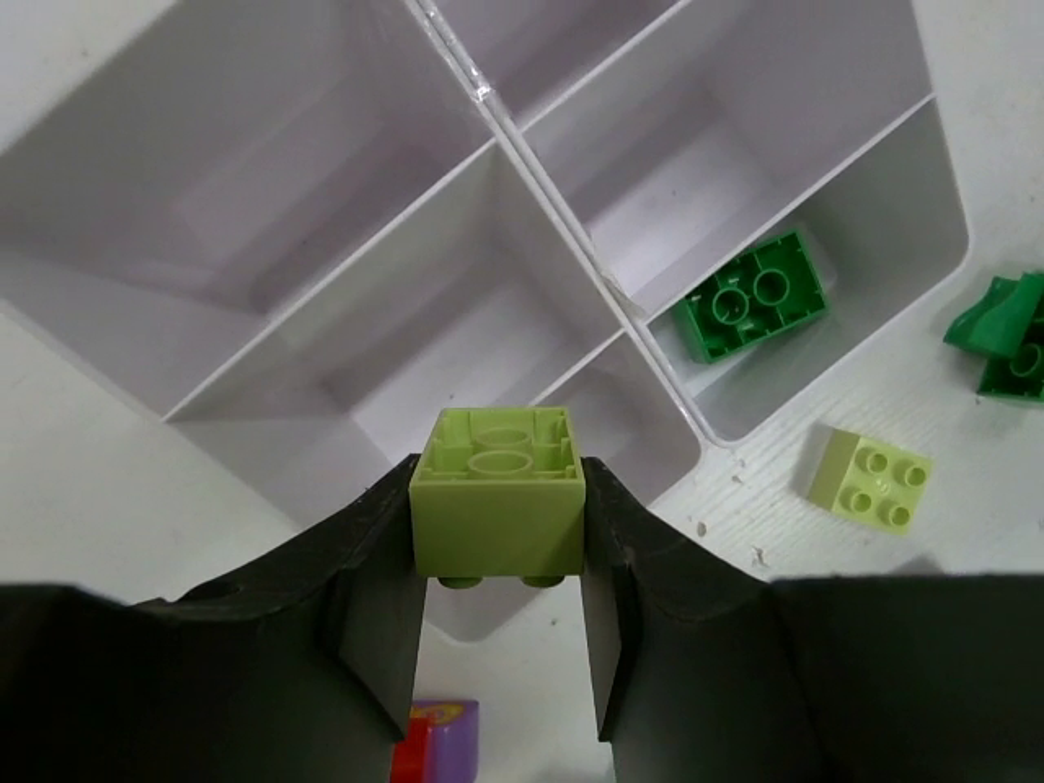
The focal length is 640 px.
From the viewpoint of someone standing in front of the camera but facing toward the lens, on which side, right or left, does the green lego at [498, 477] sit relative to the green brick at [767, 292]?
right
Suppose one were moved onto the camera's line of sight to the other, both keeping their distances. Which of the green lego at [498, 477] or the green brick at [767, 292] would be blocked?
the green brick
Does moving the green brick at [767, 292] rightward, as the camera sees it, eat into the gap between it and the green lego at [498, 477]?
no
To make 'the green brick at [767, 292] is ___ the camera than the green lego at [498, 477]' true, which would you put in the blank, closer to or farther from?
farther from
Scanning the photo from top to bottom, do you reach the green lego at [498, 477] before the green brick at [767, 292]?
no
